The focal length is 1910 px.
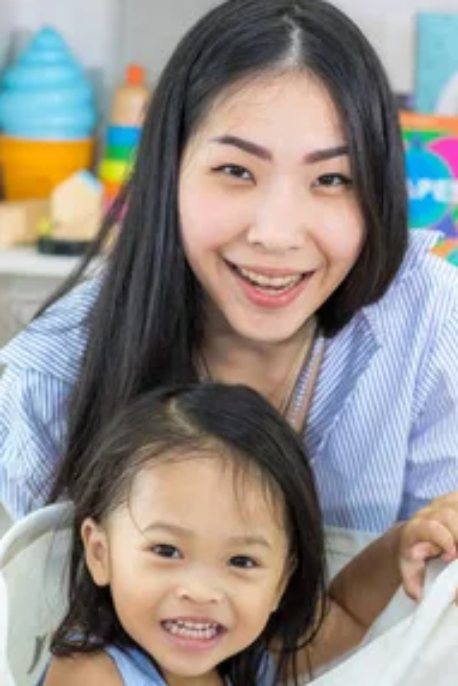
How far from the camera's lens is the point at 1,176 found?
2501 mm

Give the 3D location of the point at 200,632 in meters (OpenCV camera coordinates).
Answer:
(-0.02, 0.19, 1.26)

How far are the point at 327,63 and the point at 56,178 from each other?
1.11m

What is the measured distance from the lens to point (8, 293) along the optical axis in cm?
255

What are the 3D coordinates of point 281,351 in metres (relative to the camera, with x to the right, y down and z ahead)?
(0.04, 0.01, 1.52)

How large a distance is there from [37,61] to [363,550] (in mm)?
1157

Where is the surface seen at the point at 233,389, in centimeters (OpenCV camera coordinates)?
(0, 3, 131)

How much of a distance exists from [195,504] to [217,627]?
0.10 meters

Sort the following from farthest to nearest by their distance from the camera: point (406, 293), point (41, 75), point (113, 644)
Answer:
point (41, 75) → point (406, 293) → point (113, 644)

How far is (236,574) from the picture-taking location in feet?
4.08

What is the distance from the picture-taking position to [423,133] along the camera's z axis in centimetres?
228

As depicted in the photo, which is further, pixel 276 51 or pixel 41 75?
pixel 41 75

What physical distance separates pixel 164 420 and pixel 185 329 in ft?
0.63

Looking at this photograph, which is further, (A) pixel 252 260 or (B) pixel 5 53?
(B) pixel 5 53

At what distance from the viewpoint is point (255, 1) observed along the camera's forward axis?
141 cm

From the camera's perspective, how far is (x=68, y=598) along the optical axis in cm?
136

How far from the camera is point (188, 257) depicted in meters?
1.43

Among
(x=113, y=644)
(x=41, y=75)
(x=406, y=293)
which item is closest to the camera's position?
(x=113, y=644)

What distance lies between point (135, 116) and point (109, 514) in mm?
1215

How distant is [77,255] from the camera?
233 centimetres

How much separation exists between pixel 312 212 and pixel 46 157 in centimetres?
110

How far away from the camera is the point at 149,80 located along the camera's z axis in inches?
98.5

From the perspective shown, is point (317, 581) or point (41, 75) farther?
point (41, 75)
